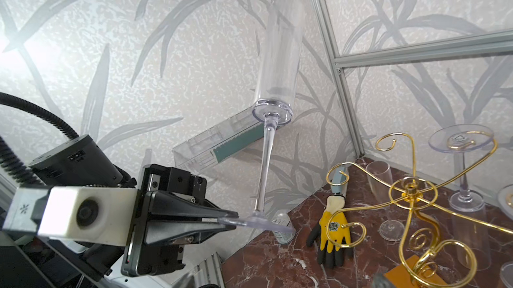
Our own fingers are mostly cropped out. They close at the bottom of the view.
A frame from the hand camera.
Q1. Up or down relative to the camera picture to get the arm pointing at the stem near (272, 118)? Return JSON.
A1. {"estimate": "up"}

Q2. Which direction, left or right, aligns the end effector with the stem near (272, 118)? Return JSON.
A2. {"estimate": "left"}

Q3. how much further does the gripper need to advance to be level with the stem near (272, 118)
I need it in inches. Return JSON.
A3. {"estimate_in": 6.2}

